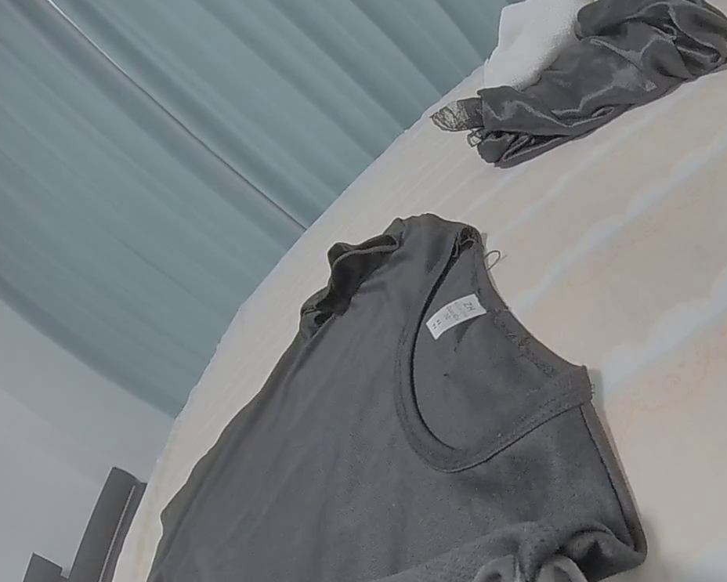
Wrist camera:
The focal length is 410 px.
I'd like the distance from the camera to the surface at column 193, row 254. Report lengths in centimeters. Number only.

197.6

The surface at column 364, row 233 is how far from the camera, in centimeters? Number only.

60.3

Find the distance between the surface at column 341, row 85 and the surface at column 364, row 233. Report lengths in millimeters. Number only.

1170

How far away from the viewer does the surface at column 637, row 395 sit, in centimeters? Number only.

10.5

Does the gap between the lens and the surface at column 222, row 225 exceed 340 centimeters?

no

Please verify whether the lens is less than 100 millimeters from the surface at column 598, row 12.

no

